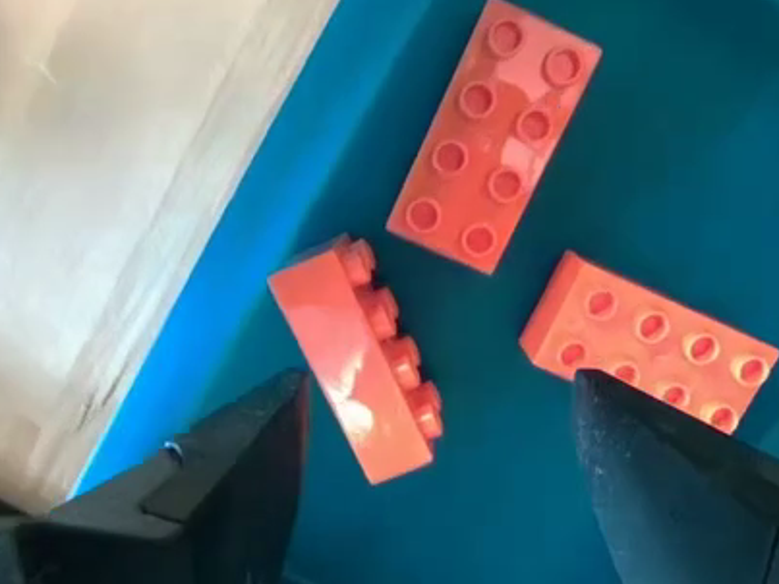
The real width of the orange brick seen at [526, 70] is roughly 3.1 centimetres.
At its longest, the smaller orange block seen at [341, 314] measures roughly 6.6 centimetres.
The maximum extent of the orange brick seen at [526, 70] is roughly 6.3 centimetres.
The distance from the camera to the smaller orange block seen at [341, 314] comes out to 16.3 centimetres.
